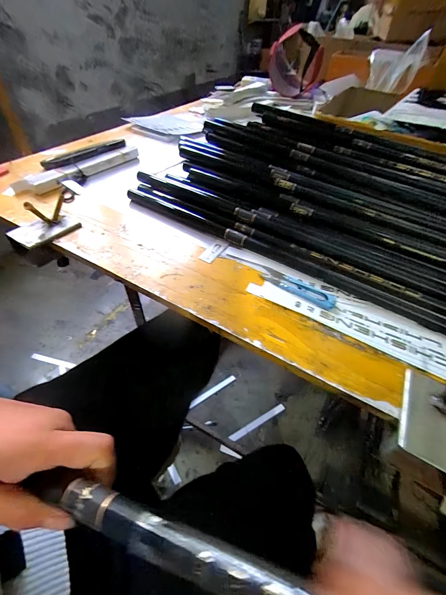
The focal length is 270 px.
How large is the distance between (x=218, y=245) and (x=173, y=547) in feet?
1.091

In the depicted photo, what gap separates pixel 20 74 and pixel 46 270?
89.1 cm

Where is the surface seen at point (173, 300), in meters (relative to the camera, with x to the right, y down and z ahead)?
(-0.059, 0.004, 0.320)

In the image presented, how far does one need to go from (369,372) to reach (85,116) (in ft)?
6.114

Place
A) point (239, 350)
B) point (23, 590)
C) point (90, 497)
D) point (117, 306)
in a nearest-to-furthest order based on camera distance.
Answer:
1. point (90, 497)
2. point (23, 590)
3. point (239, 350)
4. point (117, 306)

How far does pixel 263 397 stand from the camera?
3.200 ft

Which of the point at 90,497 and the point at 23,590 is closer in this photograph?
the point at 90,497

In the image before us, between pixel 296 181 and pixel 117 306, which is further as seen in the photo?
pixel 117 306

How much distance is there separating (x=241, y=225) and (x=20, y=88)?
1.553 metres

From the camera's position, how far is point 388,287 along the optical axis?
33.6 centimetres

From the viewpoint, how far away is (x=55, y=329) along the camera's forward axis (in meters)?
1.118

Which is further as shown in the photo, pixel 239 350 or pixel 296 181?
pixel 239 350

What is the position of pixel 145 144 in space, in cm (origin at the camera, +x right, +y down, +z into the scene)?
(-19.7, -38.8, 68.0)

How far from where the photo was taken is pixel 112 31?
145.6 cm

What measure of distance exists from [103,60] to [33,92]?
42.8 cm

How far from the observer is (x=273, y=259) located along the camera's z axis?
374 mm

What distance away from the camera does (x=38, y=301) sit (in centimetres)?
120.7

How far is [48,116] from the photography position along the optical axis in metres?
1.385

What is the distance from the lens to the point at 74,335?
3.568ft

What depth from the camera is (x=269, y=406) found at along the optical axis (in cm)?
95.6

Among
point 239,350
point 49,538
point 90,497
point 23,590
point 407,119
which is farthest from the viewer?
point 239,350

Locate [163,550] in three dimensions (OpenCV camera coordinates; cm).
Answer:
(-2.8, 11.8, 12.5)

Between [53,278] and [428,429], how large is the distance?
1.444 meters
